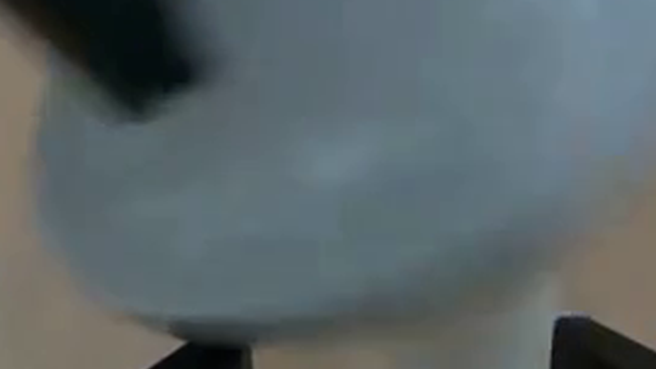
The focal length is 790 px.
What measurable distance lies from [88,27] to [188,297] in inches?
1.18

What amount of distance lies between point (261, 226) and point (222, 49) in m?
0.024

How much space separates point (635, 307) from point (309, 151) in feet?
0.502

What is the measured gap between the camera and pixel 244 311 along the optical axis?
0.084 m

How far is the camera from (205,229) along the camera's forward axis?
0.088m

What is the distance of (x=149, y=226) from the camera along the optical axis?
9.0cm

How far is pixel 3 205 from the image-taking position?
0.882 ft

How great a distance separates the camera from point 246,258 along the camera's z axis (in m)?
0.086

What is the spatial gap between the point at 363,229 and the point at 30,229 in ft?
0.671

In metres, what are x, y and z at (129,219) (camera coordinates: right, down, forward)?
(-0.023, 0.004, 0.091)

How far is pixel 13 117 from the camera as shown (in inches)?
11.27

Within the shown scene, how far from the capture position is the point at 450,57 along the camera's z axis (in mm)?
89

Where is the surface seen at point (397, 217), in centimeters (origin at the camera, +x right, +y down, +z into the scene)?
(0.7, 0.4, 8.4)

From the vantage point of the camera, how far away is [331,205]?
0.281 ft

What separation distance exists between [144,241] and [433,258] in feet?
0.107

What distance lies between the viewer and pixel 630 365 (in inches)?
3.40

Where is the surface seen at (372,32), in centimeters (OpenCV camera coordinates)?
(0.5, -1.8, 9.2)
